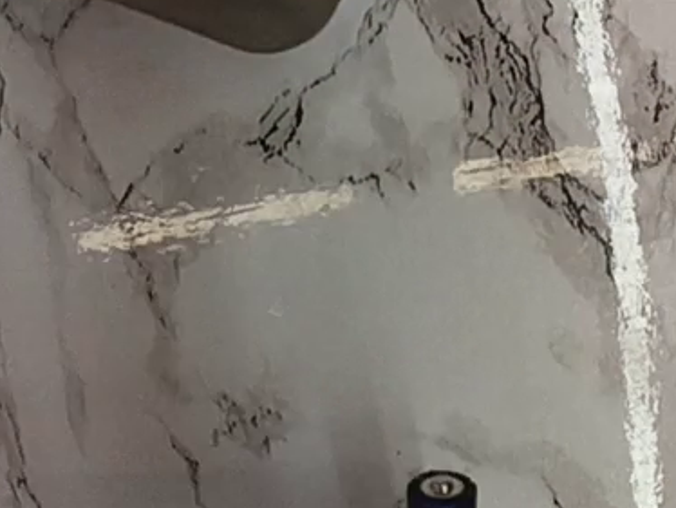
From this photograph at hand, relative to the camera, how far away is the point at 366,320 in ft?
0.394

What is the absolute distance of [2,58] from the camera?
0.408ft

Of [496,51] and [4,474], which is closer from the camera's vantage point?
[496,51]

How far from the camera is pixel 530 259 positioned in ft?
0.377

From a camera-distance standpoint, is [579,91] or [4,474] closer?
[579,91]

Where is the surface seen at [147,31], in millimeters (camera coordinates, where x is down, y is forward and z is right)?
(-46, 119, -41)

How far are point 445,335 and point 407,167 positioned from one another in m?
0.034

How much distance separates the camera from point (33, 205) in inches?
4.98

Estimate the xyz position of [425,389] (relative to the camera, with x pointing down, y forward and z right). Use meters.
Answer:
(0.027, 0.120, 0.017)

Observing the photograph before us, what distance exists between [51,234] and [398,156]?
0.255 ft

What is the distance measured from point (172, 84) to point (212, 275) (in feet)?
0.131

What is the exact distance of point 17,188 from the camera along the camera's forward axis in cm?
12.7

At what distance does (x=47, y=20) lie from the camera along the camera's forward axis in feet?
0.400

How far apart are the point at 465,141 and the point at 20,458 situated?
0.129 meters

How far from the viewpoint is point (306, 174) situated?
118 millimetres

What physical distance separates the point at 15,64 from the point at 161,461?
9.5cm

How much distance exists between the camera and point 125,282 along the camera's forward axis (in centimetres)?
12.5

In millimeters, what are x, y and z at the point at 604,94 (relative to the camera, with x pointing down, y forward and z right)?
(-32, 110, 52)

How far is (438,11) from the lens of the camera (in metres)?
0.112

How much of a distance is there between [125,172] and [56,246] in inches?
0.93
